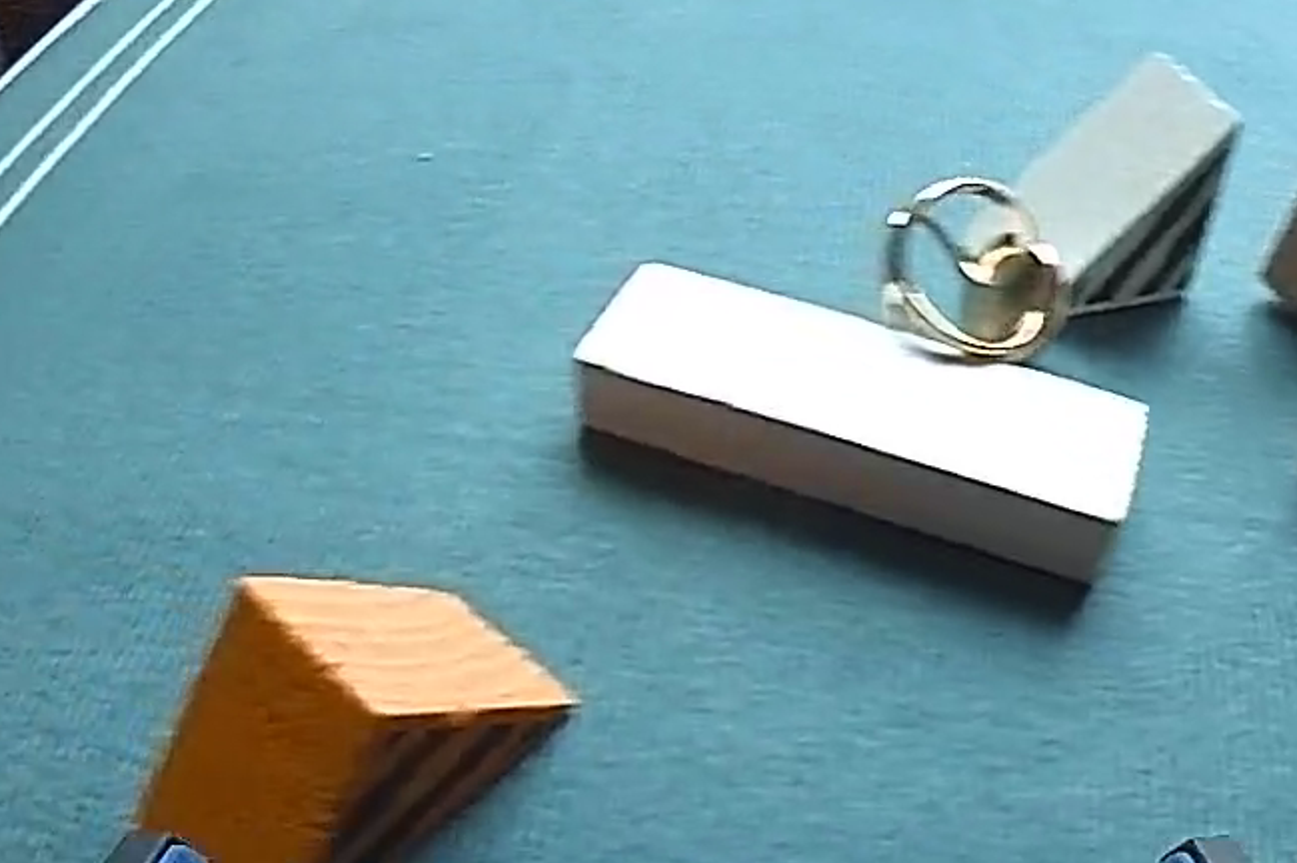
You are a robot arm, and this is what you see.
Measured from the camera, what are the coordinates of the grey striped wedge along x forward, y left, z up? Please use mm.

(220, -88, 60)

